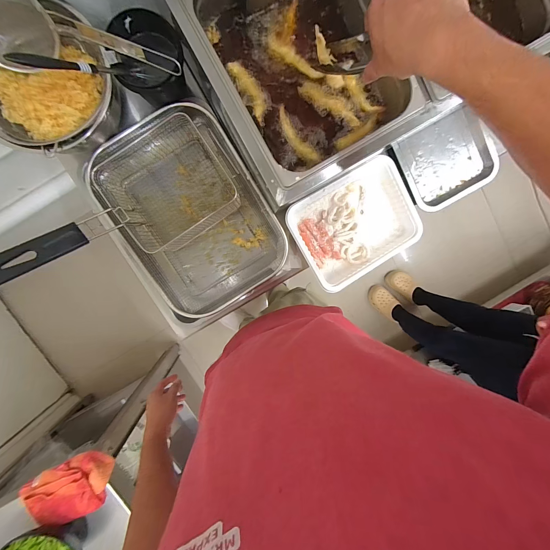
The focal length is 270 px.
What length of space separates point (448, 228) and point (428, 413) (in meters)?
1.52

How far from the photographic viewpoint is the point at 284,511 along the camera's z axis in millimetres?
190

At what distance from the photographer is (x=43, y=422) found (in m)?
1.22

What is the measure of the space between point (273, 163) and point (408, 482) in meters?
0.40

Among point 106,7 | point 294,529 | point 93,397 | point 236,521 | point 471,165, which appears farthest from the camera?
point 93,397

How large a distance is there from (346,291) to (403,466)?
4.296 feet

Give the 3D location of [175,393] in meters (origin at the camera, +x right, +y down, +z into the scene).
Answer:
(-0.222, 0.265, 0.600)

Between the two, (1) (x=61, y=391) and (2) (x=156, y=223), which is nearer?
(2) (x=156, y=223)

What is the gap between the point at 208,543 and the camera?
0.19 metres

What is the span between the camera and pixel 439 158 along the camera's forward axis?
605mm

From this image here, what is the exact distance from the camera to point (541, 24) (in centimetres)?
43.8

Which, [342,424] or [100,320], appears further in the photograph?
[100,320]

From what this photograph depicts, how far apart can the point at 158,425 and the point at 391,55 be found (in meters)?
0.68

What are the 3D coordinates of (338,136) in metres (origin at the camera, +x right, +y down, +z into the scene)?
(0.114, -0.248, 0.482)

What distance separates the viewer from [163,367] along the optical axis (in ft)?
3.97

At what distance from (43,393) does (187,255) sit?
1.33m

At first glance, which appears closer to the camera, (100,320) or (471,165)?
(471,165)

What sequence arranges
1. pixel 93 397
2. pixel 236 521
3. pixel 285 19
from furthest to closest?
pixel 93 397, pixel 285 19, pixel 236 521

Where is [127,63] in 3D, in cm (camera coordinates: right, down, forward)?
(-23.4, -33.7, 42.9)

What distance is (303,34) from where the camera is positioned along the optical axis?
0.46 metres

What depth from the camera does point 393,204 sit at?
597 millimetres

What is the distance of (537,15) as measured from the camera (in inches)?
17.37

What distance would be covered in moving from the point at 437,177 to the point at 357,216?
0.21 m
